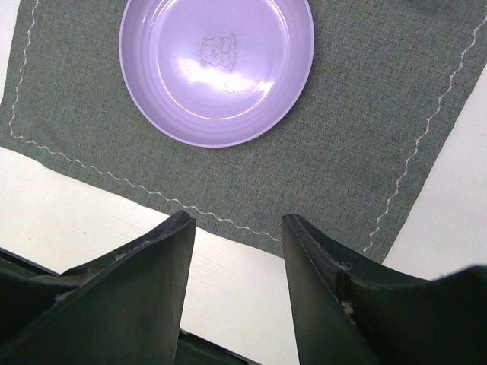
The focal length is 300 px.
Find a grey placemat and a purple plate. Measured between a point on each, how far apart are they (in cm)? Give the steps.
Grey placemat: at (345, 163), depth ~ 31.6 cm
Purple plate: at (215, 70), depth ~ 32.0 cm
Offset across the image ~ 17.0 cm
Depth offset = 32.0 - 31.6 = 0.4 cm
Total distance = sqrt(offset across the image**2 + depth offset**2) = sqrt(17.0**2 + 0.4**2) = 17.0 cm
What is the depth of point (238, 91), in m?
0.319
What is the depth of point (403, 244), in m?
0.318
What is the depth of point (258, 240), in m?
0.343
